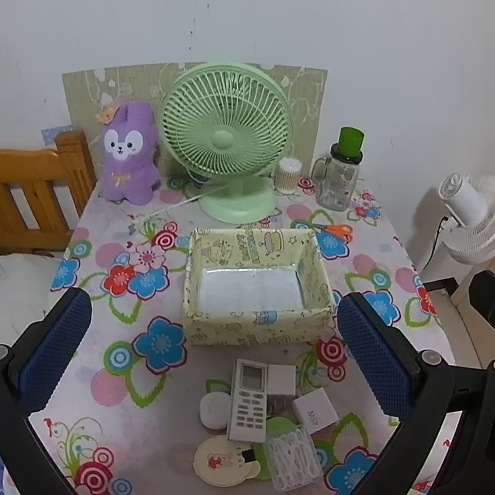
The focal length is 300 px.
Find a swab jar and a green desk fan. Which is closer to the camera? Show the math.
Swab jar: pixel (287, 174), depth: about 66.0 cm
Green desk fan: pixel (226, 143), depth: about 45.0 cm
Comparison: 45.0 < 66.0
Closer: green desk fan
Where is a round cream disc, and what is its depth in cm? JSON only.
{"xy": [224, 459], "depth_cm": 26.2}
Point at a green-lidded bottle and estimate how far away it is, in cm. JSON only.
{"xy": [342, 170], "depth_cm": 57.9}
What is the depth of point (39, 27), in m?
0.485
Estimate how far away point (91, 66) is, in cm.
56.4
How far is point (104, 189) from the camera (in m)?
0.654
